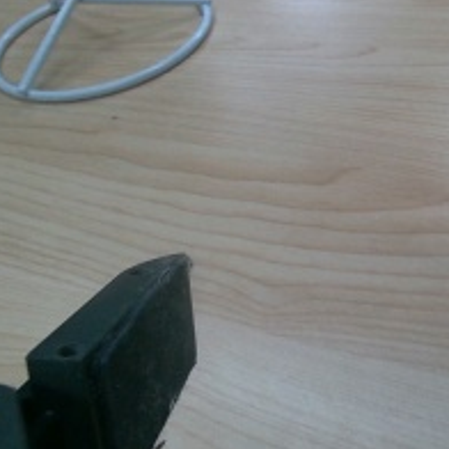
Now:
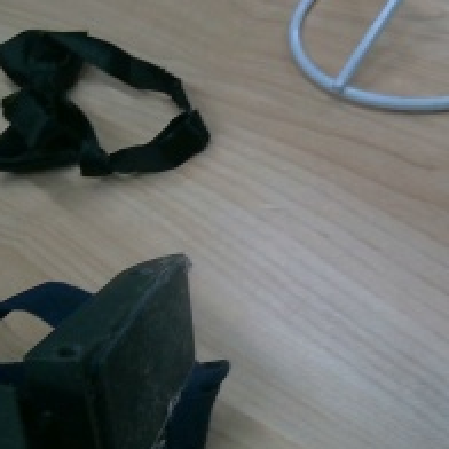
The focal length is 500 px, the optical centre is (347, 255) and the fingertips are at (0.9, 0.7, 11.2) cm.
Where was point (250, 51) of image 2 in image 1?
out of view
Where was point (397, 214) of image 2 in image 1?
[67, 166]
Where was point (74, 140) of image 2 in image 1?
out of view
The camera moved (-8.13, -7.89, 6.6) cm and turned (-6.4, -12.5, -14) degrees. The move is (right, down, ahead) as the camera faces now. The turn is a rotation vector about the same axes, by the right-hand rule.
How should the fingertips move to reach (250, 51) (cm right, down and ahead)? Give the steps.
In image 1: out of view, so can't triangulate
Depth by eye ≈ 25.2 cm
Right of the camera = (x - centre x) × depth / focal length = (250 - 347) × 25.2 / 500 = -4.9 cm
Down from the camera = (y - centre y) × depth / focal length = (51 - 255) × 25.2 / 500 = -10.3 cm
Offset = (right, down, depth) - fingertips = (-4.9, -10.3, 25.2) - (0.9, 0.7, 11.2) = (-5.8, -11.0, 14.0) cm
Between the fingers? no
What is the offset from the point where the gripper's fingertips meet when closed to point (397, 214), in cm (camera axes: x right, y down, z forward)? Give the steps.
In image 1: (67, 166)
Lens distortion: small
Corrected for the turn = (67, 166) rotated by (6.4, 12.5, 14) degrees = (223, 68)
Disparity in x = 223 - 397 = -174 px
Pixels from centre = 223 - 347 = -124 px
Depth = (focal length × move right - pixels from centre × move ahead) / disparity = (500 × (-8.13) - (-124) × 6.6) / (-174) = (-4065 - (-818.4)) / (-174) = -3246.6 / (-174) = 18.7 cm
Right of the camera = (x - centre x) × depth / focal length = (397 - 347) × 18.7 / 500 = 1.9 cm
Down from the camera = (y - centre y) × depth / focal length = (214 - 255) × 18.7 / 500 = -1.5 cm
Offset = (right, down, depth) - fingertips = (1.9, -1.5, 18.7) - (0.9, 0.7, 11.2) = (1.0, -2.2, 7.5) cm
Between the fingers? no
